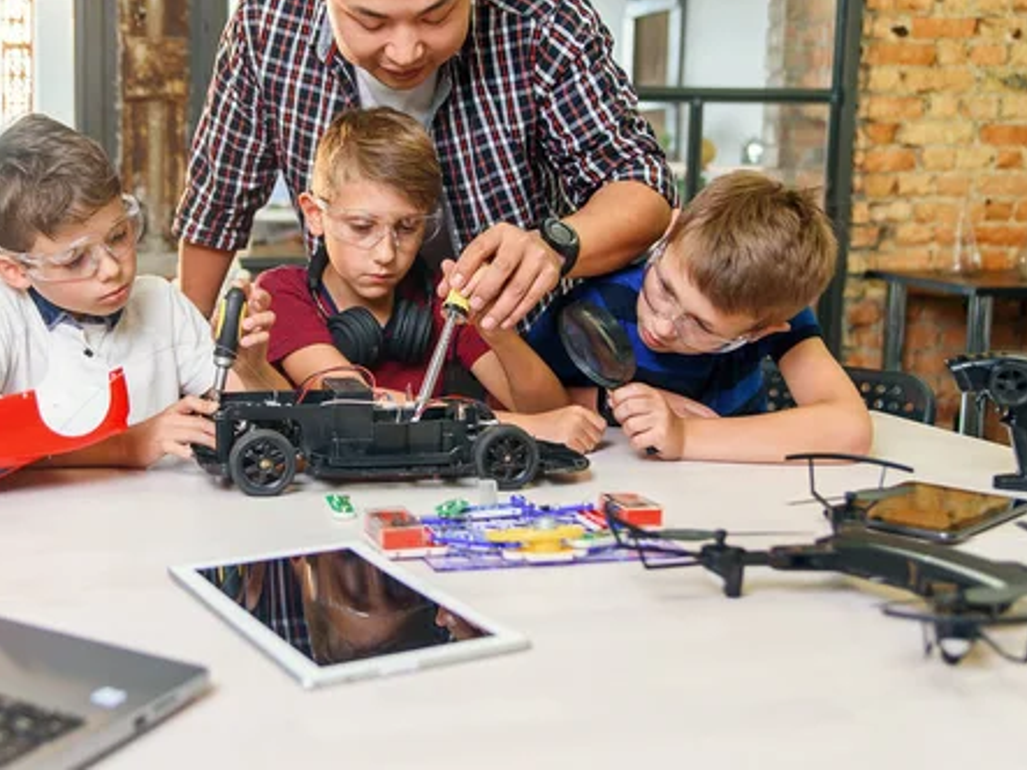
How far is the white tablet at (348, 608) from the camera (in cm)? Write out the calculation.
Endpoints: (169, 570), (529, 646)
Real size ~ 26.8 cm
Size in the image = sqrt((529 - 169)**2 + (646 - 570)**2) = 368 px
Focal length ~ 1250 px
Depth = focal length * real size / size in the image = 1250 * 26.8 / 368 = 91.0 cm
